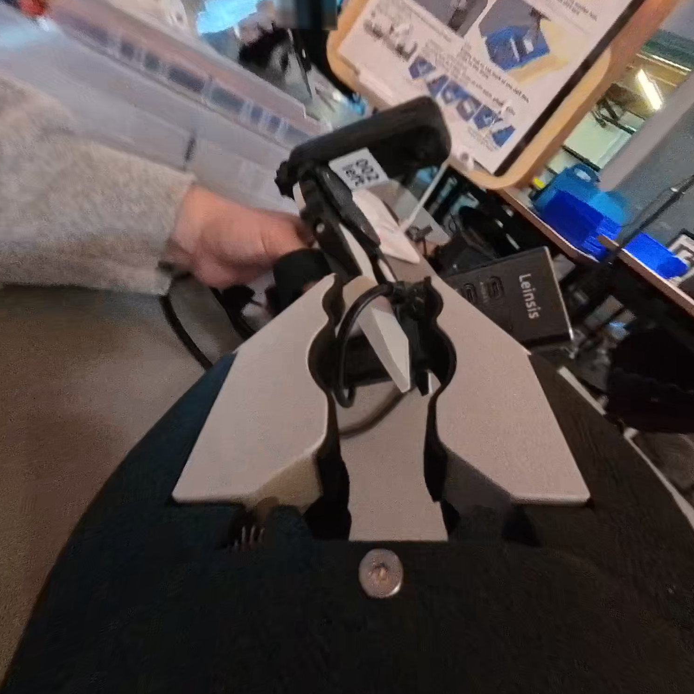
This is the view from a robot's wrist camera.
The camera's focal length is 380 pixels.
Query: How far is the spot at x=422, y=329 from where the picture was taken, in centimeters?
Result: About 20.3cm
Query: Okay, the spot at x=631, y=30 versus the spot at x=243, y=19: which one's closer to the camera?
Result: The spot at x=243, y=19
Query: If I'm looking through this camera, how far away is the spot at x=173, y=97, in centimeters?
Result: About 27.5cm
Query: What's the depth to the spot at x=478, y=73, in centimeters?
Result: About 45.3cm
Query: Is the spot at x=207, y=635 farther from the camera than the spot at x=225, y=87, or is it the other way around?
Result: The spot at x=225, y=87
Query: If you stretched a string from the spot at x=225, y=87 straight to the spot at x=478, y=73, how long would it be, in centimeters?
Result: About 32.4cm
